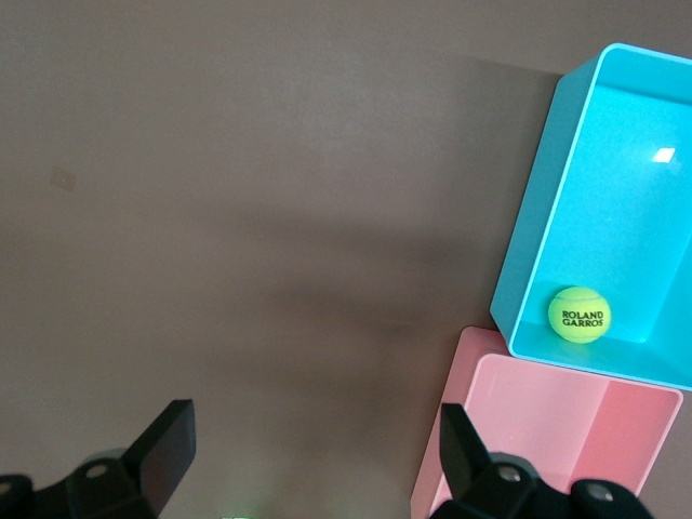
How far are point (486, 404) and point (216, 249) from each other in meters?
0.42

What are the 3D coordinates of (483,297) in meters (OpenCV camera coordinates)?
(0.176, 0.048, 0.545)

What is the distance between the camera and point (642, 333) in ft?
1.83

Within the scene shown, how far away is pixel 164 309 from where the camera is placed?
0.55m

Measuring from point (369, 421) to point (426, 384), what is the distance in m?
0.10

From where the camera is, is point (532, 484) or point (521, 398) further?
point (521, 398)

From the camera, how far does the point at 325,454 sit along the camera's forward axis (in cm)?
60.3

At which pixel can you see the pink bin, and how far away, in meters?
[530,409], 0.582 meters

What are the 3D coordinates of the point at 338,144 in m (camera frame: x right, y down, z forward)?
(-0.012, -0.140, 0.500)

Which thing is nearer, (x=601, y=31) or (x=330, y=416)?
(x=601, y=31)

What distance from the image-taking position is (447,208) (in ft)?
1.70

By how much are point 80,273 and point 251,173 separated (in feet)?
0.86

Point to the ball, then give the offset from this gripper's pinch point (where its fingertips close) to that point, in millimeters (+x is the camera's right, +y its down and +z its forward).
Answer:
(581,314), offset (285, 3, 327)

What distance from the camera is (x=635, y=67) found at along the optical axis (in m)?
0.42

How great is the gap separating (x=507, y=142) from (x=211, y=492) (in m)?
0.64

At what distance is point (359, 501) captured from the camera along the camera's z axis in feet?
2.04

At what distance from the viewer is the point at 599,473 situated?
1.838ft

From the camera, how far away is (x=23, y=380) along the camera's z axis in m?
0.58
